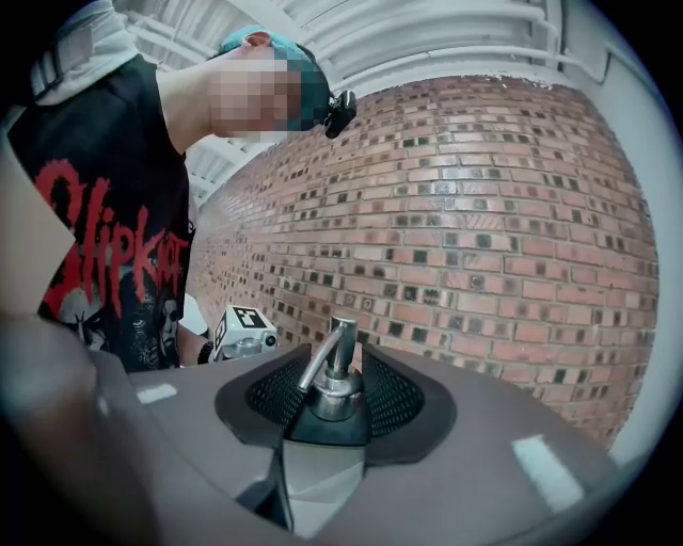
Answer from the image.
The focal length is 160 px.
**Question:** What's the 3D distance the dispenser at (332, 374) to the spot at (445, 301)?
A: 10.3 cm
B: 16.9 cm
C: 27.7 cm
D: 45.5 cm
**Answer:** D

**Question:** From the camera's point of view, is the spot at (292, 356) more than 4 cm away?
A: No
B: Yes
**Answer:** B

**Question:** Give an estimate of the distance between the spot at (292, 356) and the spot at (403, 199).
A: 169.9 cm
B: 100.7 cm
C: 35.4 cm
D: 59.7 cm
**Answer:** D

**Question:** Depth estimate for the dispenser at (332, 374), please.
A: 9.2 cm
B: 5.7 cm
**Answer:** A

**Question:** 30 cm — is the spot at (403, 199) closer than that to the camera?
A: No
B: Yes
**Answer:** A

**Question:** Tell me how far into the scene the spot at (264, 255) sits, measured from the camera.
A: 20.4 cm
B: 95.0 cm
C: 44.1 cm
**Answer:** B

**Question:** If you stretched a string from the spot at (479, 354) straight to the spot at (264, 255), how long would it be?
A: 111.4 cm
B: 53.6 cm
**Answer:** A

